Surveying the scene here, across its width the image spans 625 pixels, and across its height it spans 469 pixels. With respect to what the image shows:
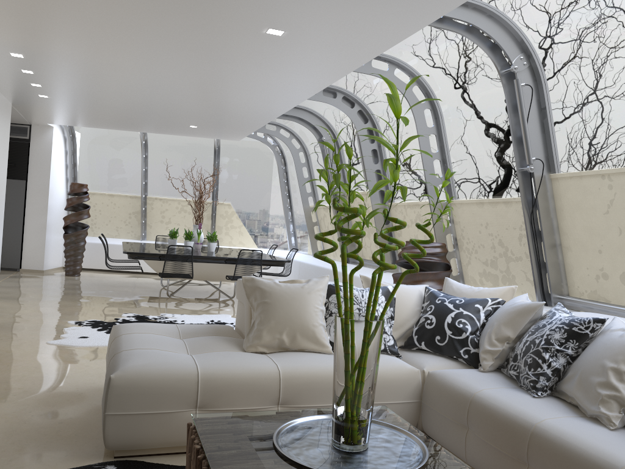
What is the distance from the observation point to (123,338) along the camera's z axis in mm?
3522

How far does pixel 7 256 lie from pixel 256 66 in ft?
25.3

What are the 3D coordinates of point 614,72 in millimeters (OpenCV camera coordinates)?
(2277, -1222, 4083)

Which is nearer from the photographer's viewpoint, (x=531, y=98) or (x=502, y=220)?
(x=531, y=98)

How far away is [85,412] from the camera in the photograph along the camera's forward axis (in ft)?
11.3

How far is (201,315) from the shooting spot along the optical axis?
23.8ft

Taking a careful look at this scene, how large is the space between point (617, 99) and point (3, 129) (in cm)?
814

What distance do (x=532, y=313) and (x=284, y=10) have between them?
9.09 ft

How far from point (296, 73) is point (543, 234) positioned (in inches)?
116

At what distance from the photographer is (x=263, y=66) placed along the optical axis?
5549mm

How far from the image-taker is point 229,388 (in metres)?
2.95

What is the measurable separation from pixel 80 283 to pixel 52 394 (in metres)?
6.38

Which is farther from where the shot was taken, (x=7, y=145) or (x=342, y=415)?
(x=7, y=145)

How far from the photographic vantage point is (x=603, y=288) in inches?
179

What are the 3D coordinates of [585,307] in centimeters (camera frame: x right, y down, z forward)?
(235, 63, 466)

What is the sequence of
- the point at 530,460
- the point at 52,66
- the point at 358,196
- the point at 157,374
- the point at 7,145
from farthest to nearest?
the point at 7,145
the point at 52,66
the point at 157,374
the point at 530,460
the point at 358,196

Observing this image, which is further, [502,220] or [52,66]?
[52,66]

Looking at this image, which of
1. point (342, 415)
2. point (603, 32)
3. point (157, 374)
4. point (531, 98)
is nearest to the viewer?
point (342, 415)

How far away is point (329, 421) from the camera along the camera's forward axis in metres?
2.42

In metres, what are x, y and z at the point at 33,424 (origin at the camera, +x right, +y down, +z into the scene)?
(-1.65, 1.12, 3.19)

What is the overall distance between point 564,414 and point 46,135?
10.7 meters

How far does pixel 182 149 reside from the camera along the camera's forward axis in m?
11.8

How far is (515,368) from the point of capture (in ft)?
10.2
